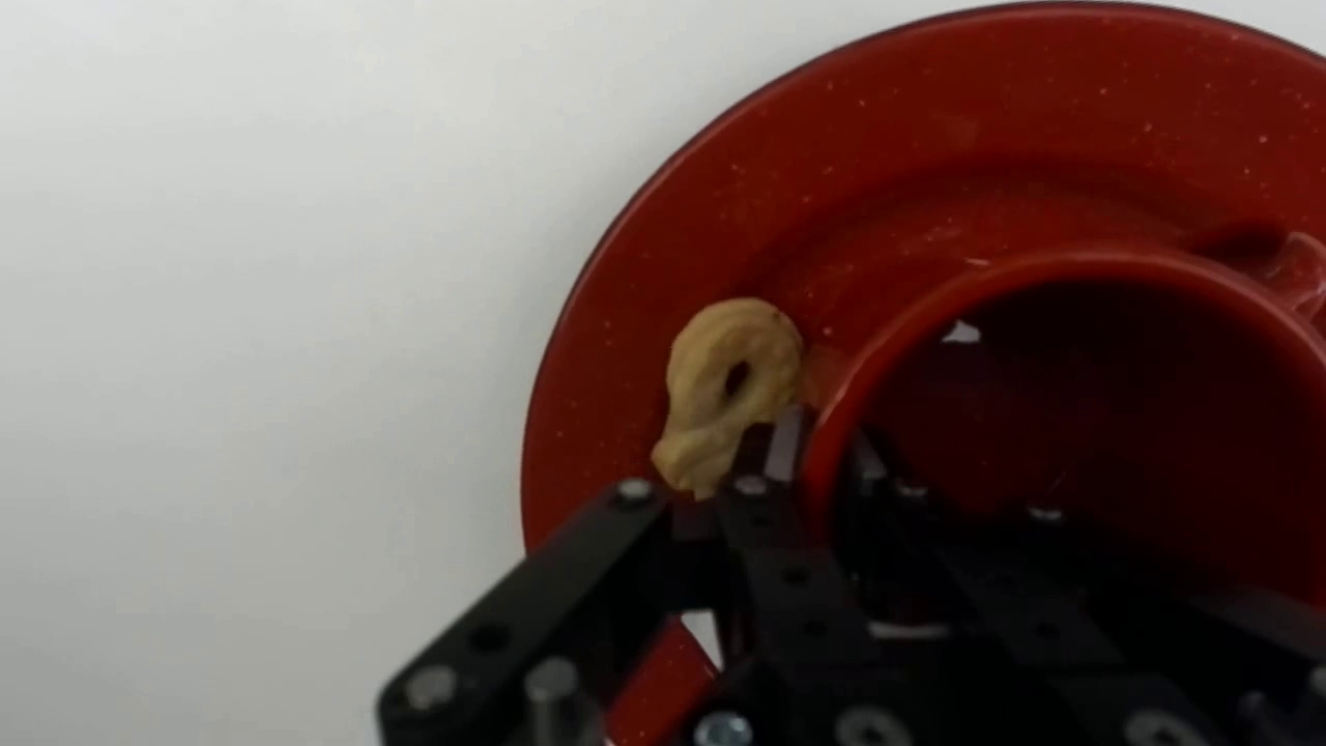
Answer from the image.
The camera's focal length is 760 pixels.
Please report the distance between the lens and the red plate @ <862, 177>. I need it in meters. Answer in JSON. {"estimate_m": 0.203}
